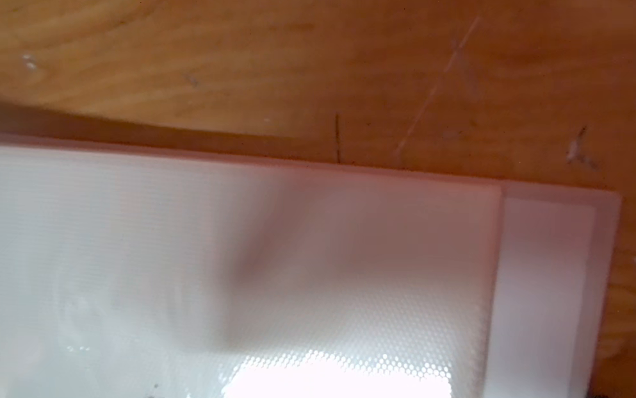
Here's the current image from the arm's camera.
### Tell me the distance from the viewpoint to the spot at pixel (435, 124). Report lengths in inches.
It's 4 inches away.

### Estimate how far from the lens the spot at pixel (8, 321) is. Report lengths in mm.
Depth: 136 millimeters.

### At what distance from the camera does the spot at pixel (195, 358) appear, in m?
Roughly 0.12 meters.

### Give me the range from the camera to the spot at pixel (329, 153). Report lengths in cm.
Looks like 10 centimeters.

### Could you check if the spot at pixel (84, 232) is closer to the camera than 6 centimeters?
no

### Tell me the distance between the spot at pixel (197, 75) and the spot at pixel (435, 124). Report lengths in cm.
They're about 6 centimeters apart.

